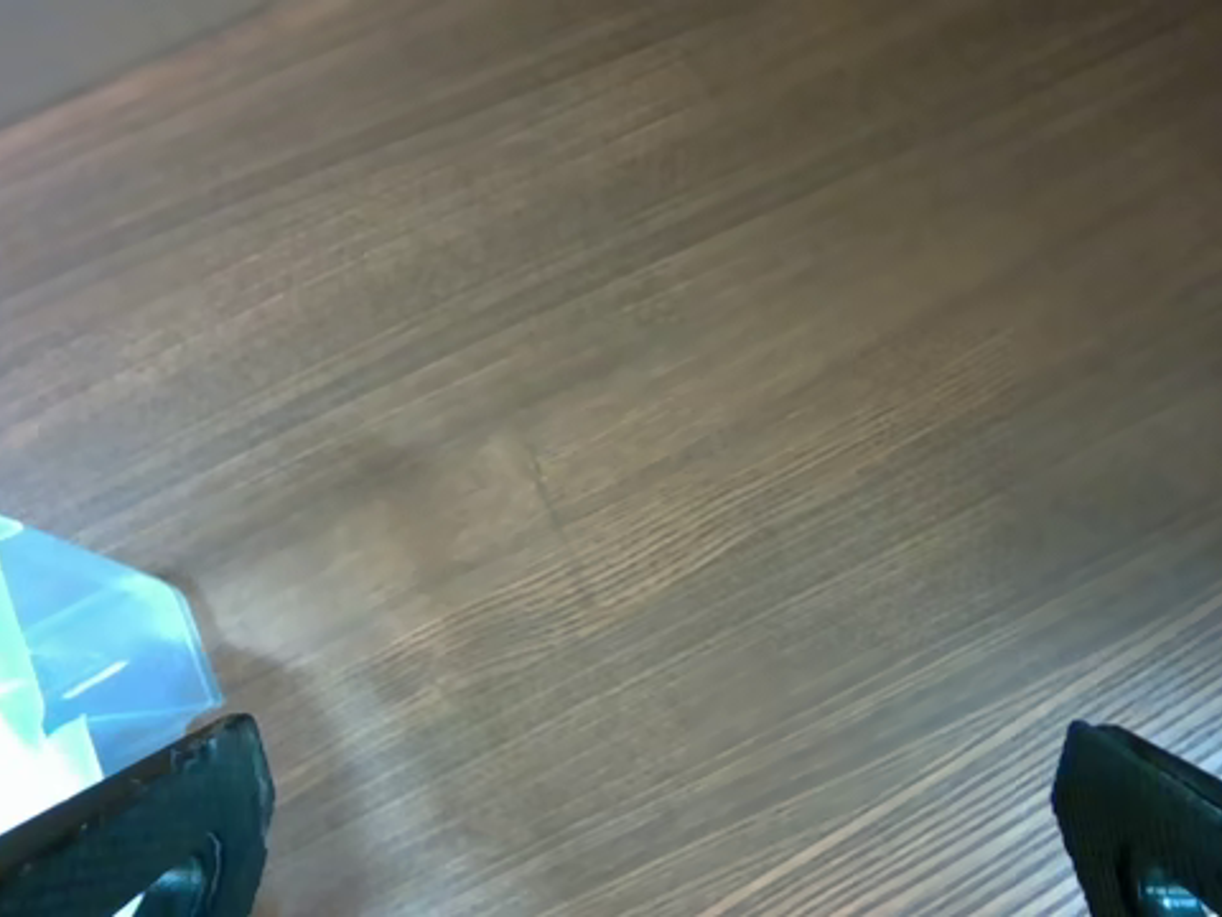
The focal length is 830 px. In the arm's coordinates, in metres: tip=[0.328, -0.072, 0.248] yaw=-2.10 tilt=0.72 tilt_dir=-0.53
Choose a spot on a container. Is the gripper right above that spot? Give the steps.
Container: at (24, 658)
Going straight down, the gripper lands at: (682, 719)
Error right in the image ≈ -0.192 m
Error up in the image ≈ 0.017 m
Image right, in the arm's axes = (cos(yaw), sin(yaw)) = (cos(-2.10), sin(-2.10)) = (-0.505, -0.863)
Image up, in the arm's axes = (-sin(yaw), cos(yaw)) = (0.863, -0.505)
Move = error right × image right + error up × image up = -0.192 × (-0.505, -0.863) + 0.017 × (0.863, -0.505) = (0.112, 0.157) m
Target = tip + move = (0.328, -0.072) + (0.112, 0.157) = (0.440, 0.085) m
Distance to move = √(0.112² + 0.157²) = 0.193 m
Lined up (within 0.02 m)? 0.193 ≥ 0.02, so no
